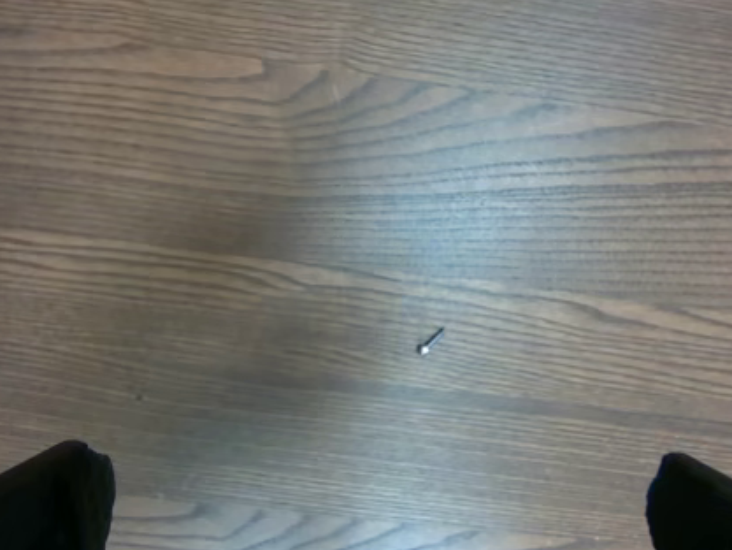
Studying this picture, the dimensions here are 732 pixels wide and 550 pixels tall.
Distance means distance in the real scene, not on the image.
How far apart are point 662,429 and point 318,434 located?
23.0 cm

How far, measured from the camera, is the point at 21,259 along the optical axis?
1.179 feet

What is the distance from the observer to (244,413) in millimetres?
369

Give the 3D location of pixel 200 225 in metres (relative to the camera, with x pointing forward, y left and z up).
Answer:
(0.361, 0.104, 0.031)

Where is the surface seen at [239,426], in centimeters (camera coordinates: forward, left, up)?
(36.9, 8.1, -9.7)

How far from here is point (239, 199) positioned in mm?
361

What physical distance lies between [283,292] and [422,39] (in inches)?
7.17

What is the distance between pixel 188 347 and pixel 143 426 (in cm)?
5.9

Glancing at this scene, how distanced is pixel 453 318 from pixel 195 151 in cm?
19.4

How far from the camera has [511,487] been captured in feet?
1.24

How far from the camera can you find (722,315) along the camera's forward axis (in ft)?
1.23

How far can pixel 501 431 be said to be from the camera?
1.227 ft

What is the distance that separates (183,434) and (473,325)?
0.20 m

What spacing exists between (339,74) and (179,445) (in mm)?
257

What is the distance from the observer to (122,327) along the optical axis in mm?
363

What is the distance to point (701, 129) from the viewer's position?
1.201 feet

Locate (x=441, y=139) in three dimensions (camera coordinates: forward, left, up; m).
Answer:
(0.362, -0.048, 0.086)

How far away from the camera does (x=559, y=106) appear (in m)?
0.36
